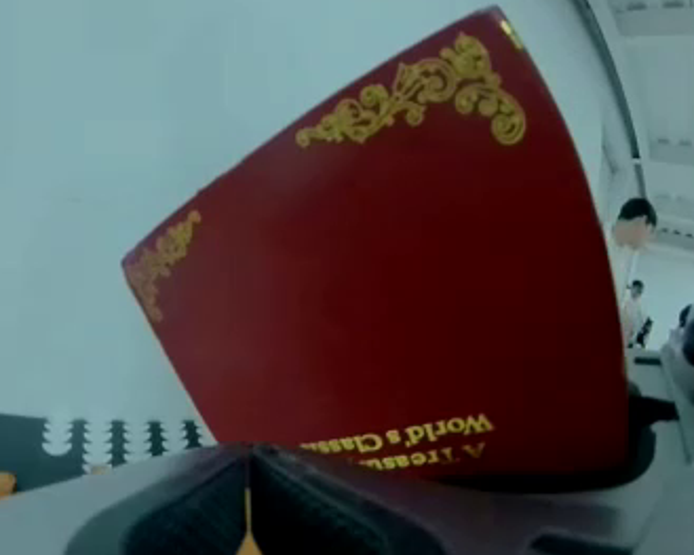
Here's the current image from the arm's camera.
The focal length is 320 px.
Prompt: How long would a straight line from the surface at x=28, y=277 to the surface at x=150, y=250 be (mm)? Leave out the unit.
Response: 387

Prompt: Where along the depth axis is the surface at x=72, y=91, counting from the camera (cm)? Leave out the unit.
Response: 29.2

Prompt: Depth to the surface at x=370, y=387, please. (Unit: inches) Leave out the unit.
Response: 4.8

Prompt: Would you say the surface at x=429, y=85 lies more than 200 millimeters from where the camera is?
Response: nope

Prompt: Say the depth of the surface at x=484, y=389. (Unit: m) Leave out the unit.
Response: 0.117

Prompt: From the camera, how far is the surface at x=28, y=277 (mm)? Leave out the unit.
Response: 294

